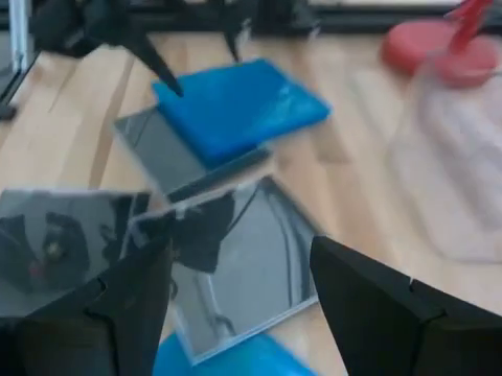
The distance from the camera to the blue case at (243,104) comes out to thirty-eight centimetres.
